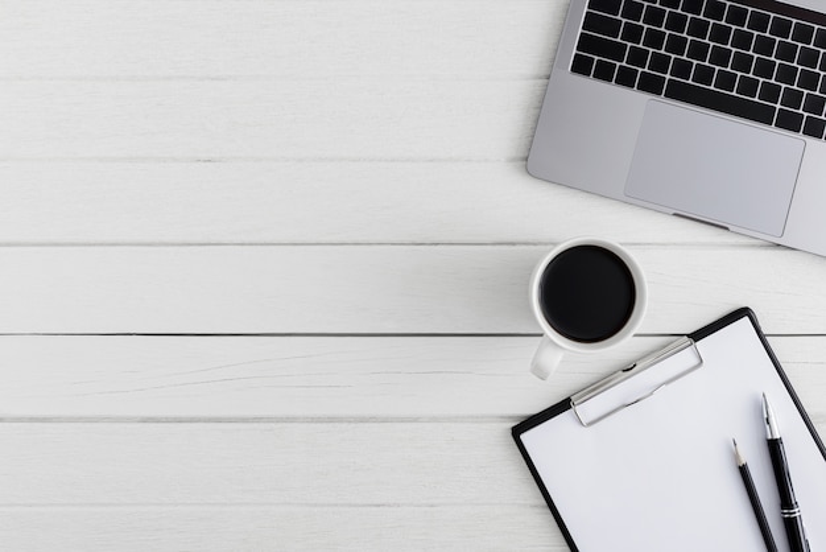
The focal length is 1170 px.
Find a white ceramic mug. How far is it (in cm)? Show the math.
Position in the image: (565, 342)
Edge pixels: (531, 370), (628, 252)
Apparent size = √((628 - 531)² + (370 - 252)²) = 153 px
True size ≈ 11.5 cm
Depth = focal length · true size / apparent size = 1170 · 11.5 / 153 = 87.9 cm
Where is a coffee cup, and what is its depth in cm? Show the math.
Position in the image: (585, 300)
Edge pixels: (533, 373), (622, 247)
Apparent size = √((622 - 533)² + (373 - 247)²) = 154 px
True size ≈ 11.7 cm
Depth = focal length · true size / apparent size = 1170 · 11.7 / 154 = 88.9 cm
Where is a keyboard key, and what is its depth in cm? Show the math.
Position in the image: (719, 102)
Edge pixels: (665, 87), (773, 116)
Apparent size = √((773 - 665)² + (116 - 87)²) = 112 px
True size ≈ 8.9 cm
Depth = focal length · true size / apparent size = 1170 · 8.9 / 112 = 93.0 cm
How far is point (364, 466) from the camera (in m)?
0.951
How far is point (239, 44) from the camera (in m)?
0.964
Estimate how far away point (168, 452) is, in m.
0.955
